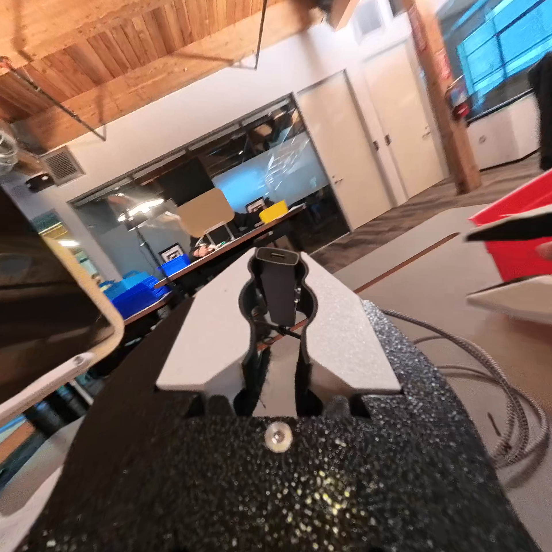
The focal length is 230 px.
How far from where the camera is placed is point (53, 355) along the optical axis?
330mm

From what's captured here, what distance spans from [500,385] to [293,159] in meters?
4.18

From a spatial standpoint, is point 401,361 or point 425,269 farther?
point 425,269

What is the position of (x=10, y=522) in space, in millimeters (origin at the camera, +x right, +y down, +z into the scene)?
(-364, 337, 317)

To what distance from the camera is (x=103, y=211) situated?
11.475 feet

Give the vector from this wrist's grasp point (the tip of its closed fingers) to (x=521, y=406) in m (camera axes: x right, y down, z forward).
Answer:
(0.192, 0.117, 0.029)

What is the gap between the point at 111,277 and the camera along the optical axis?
3.50 metres

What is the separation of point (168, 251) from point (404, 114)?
4.49m

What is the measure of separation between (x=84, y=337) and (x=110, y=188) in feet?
13.21

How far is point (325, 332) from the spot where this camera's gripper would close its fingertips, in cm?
8.2

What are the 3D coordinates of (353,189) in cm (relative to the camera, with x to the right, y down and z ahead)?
(136.4, -153.7, 409.3)

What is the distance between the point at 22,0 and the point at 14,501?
342.9 centimetres

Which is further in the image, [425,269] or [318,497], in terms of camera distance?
[425,269]

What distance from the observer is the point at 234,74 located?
3411 millimetres

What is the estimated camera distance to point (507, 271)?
0.28 meters

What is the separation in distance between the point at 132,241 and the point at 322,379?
13.746 feet

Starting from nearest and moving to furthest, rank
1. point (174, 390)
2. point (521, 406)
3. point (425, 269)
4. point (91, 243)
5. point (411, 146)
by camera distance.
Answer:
point (174, 390), point (521, 406), point (425, 269), point (91, 243), point (411, 146)

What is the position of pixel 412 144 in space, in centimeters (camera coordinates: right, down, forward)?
(242.9, -234.2, 412.3)

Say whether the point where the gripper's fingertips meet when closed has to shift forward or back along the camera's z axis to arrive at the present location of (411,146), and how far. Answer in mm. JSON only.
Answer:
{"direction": "forward", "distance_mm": 3974}

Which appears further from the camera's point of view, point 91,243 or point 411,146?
point 411,146

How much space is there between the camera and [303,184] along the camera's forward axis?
395.1cm

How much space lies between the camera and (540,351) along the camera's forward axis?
0.691ft

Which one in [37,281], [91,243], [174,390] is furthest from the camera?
[91,243]

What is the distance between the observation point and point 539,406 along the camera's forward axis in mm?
176

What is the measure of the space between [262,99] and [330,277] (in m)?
4.38

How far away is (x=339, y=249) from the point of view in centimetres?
352.7

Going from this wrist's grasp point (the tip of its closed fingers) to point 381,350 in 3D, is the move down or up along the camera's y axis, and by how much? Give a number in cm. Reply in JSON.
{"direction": "down", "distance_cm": 3.9}
